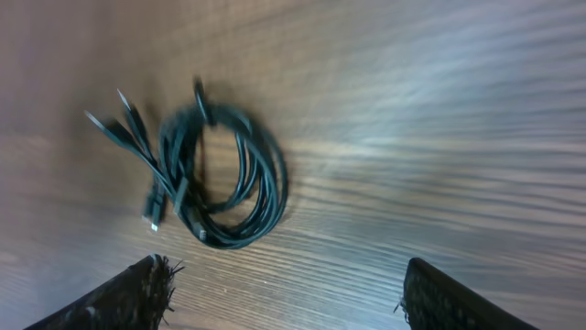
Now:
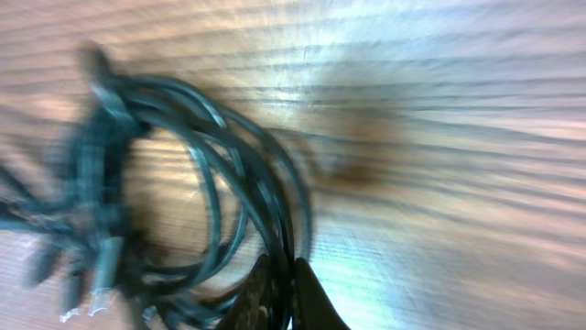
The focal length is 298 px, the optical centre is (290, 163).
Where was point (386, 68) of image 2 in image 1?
[347, 114]
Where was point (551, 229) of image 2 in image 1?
[453, 207]
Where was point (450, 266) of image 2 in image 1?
[395, 233]
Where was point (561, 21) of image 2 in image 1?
[440, 84]
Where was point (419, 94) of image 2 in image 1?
[367, 128]
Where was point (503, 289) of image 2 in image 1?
[428, 248]
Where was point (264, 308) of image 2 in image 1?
on the gripper
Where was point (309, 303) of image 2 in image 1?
on the gripper
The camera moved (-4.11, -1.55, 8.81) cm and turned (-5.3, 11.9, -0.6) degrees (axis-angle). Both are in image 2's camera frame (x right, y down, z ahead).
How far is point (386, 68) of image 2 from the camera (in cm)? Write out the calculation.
In image 1: (347, 114)
Lens distortion: small
Corrected for the turn = (347, 114) rotated by (5.3, -11.9, 0.6) degrees = (286, 87)
Disparity in x = 286 - 386 = -100 px
Pixels from centre = 286 - 290 = -4 px
Depth = (focal length * move right - pixels from centre * move ahead) / disparity = (298 * (-4.11) - (-4) * 8.81) / (-100) = (-1224.78 - (-35.24)) / (-100) = -1189.54 / (-100) = 11.9 cm
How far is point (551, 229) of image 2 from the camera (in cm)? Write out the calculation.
In image 1: (453, 207)
Lens distortion: small
Corrected for the turn = (453, 207) rotated by (5.3, -11.9, 0.6) degrees = (378, 178)
Disparity in x = 378 - 551 = -173 px
Pixels from centre = 378 - 290 = 88 px
Depth = (focal length * move right - pixels from centre * move ahead) / disparity = (298 * (-4.11) - 88 * 8.81) / (-173) = (-1224.78 - 775.28) / (-173) = -2000.06 / (-173) = 11.6 cm
